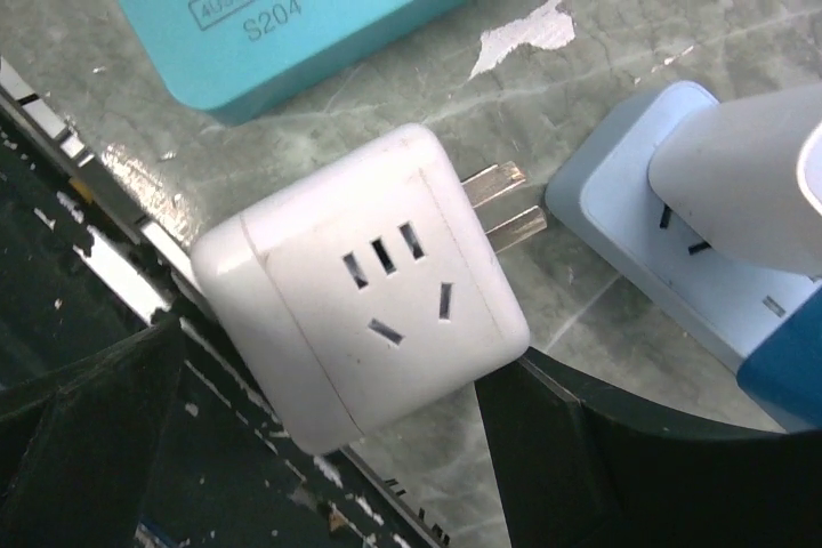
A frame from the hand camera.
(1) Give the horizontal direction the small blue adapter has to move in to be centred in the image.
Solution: Right
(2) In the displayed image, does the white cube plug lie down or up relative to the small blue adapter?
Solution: Down
